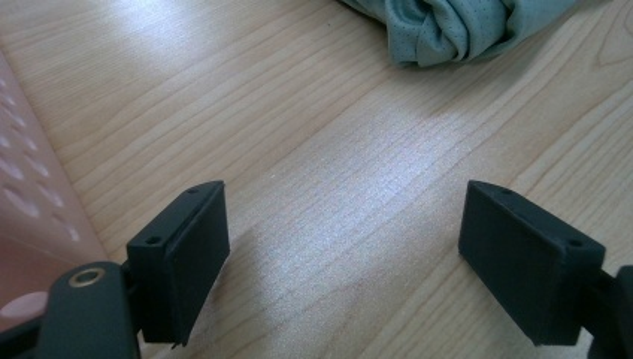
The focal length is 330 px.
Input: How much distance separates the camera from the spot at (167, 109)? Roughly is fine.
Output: I'd estimate 0.15 meters.
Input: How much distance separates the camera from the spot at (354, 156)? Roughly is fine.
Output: I'd estimate 0.13 meters.
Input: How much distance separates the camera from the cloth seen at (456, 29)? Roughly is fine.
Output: I'd estimate 0.12 meters.
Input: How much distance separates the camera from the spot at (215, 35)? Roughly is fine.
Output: I'd estimate 0.17 meters.
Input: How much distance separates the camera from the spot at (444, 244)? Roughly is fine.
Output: I'd estimate 0.11 meters.
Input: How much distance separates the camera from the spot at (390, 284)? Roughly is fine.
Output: I'd estimate 0.10 meters.
